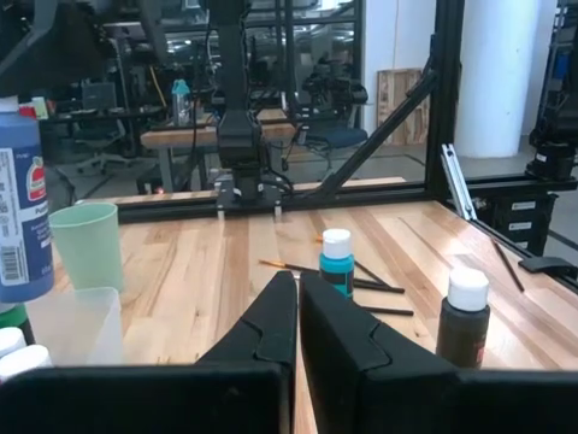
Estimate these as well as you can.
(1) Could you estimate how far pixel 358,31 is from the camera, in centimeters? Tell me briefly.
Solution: Relative to the camera, pixel 358,31 sits at a depth of 382.6 cm.
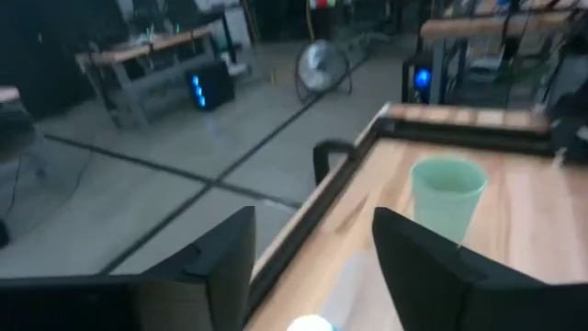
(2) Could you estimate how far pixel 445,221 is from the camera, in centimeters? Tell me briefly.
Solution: Relative to the camera, pixel 445,221 sits at a depth of 34.9 cm.
